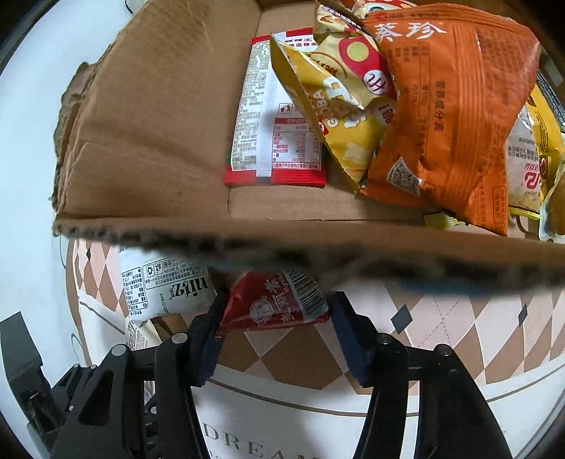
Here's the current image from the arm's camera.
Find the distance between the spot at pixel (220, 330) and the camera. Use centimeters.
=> 9.1 centimeters.
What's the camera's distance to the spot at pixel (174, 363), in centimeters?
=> 6.1 centimeters.
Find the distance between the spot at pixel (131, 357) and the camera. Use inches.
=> 2.5 inches.
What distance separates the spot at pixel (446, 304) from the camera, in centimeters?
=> 11.0 centimeters.
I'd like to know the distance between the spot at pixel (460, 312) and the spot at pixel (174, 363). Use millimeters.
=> 168 millimeters.
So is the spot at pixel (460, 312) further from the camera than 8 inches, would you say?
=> Nope.
